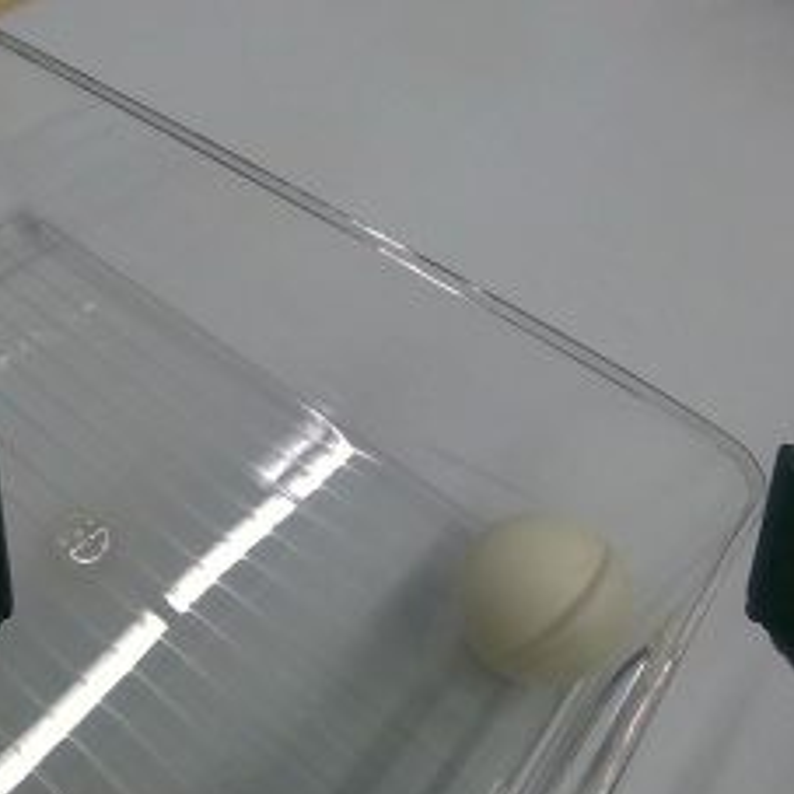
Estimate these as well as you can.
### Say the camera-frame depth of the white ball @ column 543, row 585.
Around 16.7 cm.

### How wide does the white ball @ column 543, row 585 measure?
Around 3.7 cm.

